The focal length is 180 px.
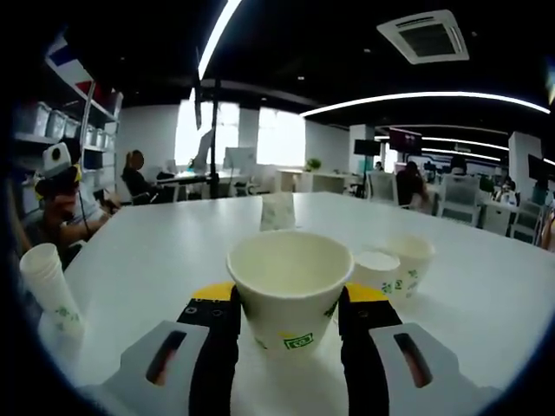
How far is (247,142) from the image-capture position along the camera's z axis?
16.382 feet

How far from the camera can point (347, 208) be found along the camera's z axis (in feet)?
2.443

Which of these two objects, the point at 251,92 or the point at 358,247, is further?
the point at 251,92

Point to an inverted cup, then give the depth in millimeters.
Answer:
[277, 211], 424 millimeters

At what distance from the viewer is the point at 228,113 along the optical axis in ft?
14.602

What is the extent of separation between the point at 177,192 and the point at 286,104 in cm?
462.8

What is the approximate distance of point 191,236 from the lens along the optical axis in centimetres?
39.9

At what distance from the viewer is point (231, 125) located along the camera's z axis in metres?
4.567

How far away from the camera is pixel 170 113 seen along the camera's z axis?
12.217ft

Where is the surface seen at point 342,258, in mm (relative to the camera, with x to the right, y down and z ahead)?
(35, 35, 109)

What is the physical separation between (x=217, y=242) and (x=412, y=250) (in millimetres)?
368

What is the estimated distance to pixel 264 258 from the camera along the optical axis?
0.125 m

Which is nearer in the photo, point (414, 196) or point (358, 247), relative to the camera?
point (358, 247)

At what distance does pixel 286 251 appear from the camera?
0.431ft

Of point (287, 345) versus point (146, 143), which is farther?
point (146, 143)

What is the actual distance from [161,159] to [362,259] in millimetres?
5046

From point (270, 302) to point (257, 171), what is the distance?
5.330 m

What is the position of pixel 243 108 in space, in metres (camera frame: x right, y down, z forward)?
(-1.229, -2.706, 4.719)

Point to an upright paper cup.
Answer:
[289,290]

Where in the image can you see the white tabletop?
[166, 251]
